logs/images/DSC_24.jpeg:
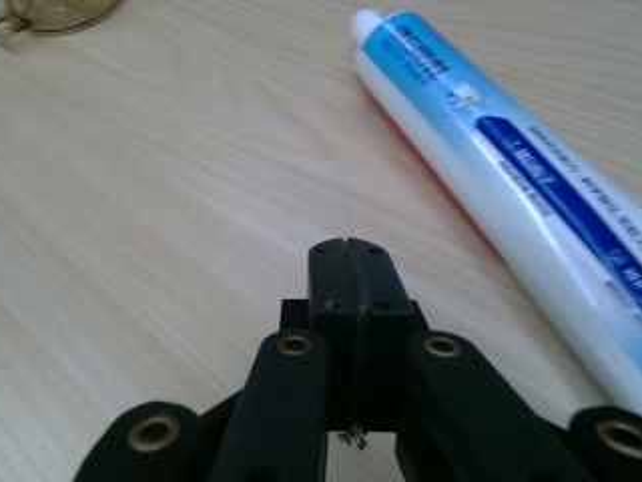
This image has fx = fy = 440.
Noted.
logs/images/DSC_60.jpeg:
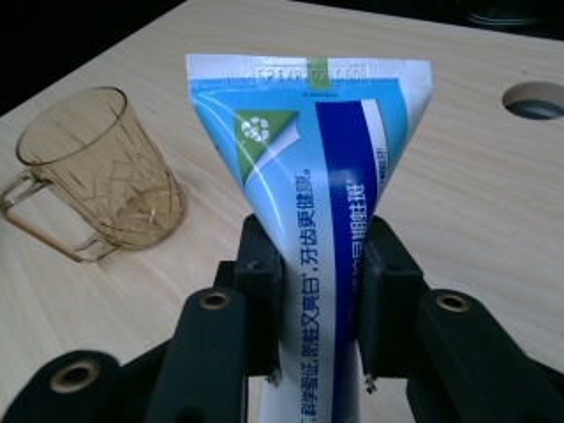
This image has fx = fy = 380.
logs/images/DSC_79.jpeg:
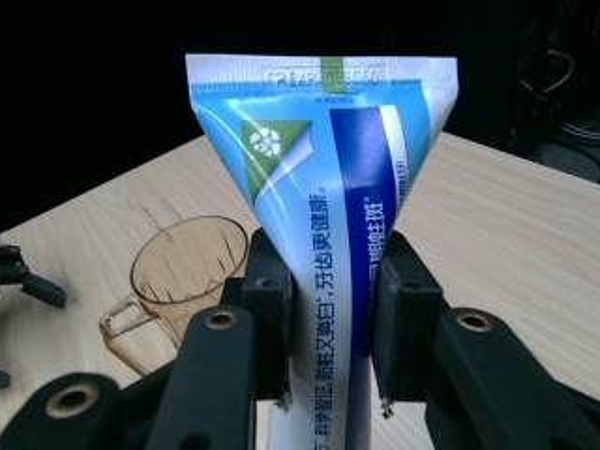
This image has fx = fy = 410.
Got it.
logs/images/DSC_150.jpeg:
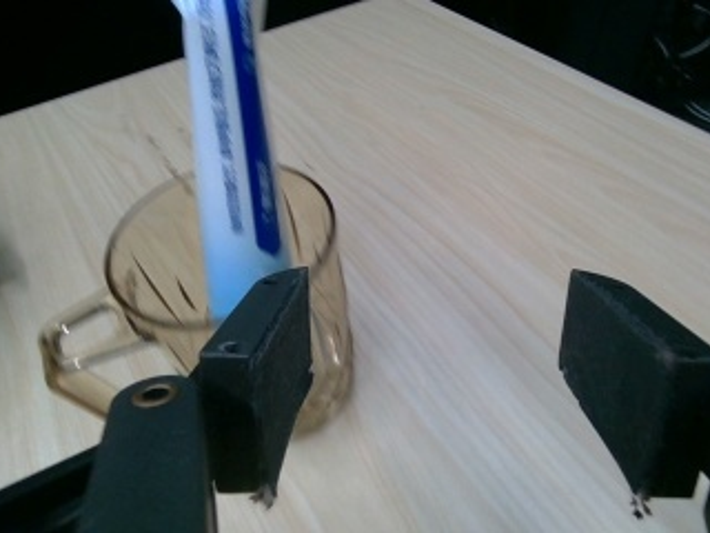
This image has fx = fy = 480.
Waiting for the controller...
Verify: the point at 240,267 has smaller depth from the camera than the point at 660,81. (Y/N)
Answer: Y
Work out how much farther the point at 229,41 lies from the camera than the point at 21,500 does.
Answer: 7.8 centimeters
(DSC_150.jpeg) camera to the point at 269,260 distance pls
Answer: 16.1 centimeters
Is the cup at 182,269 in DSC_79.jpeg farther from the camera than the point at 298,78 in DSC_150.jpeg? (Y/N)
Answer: N
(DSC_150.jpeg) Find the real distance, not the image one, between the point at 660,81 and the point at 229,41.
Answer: 152.7 centimeters
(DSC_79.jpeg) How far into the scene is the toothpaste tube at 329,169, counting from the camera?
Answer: 8.2 centimeters
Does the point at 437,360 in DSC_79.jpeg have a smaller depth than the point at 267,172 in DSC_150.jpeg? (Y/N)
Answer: Y
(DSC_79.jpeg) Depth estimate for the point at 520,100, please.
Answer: 136.4 centimeters
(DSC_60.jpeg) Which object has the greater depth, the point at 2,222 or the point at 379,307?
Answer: The point at 2,222
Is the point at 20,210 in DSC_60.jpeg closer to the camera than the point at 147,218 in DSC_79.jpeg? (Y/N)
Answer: Y
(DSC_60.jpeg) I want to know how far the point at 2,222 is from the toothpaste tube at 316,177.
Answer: 39.2 centimeters
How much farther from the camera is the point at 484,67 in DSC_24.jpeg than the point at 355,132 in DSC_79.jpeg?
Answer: 13.1 centimeters
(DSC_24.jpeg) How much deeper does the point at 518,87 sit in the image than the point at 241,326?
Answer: 5.6 centimeters
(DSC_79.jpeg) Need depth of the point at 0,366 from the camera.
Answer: 34.0 centimeters
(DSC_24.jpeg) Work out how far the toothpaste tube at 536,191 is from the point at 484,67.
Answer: 10.3 centimeters
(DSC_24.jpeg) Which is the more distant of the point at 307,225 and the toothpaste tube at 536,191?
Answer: The point at 307,225
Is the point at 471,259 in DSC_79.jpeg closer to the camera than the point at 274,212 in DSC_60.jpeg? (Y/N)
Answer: N
